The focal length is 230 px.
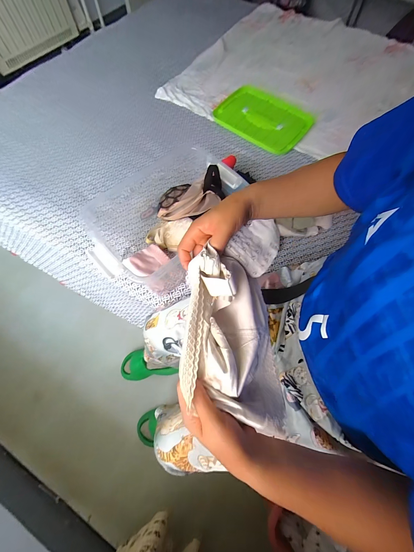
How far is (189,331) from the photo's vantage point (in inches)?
10.95

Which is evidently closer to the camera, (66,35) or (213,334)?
(213,334)

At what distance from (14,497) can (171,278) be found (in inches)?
33.21

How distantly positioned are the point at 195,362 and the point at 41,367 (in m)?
0.97

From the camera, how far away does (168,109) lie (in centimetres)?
90.1

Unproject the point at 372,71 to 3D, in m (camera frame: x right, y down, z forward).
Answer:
(0.832, -1.029, 1.141)

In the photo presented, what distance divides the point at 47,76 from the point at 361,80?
150.2 cm

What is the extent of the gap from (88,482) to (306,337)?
1.00m

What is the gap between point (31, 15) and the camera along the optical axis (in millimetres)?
1448

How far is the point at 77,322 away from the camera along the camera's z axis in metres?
0.96

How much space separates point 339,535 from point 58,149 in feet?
3.60

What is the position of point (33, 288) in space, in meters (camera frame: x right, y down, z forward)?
(-0.742, 0.054, 0.973)

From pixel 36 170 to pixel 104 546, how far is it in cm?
122.4

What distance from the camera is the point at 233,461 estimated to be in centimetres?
24.4

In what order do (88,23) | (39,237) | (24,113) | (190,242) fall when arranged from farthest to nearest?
(88,23) → (24,113) → (39,237) → (190,242)

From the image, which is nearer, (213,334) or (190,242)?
(213,334)

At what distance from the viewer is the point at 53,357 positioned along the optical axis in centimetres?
93.7

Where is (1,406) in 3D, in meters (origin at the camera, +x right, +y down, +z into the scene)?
(-0.803, 0.511, 0.885)

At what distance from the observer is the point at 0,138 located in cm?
82.1

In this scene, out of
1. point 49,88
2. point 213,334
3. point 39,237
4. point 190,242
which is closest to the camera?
point 213,334

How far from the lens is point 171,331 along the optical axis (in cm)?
48.7

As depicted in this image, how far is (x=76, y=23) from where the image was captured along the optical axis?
1679 millimetres

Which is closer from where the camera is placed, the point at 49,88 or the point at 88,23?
the point at 49,88
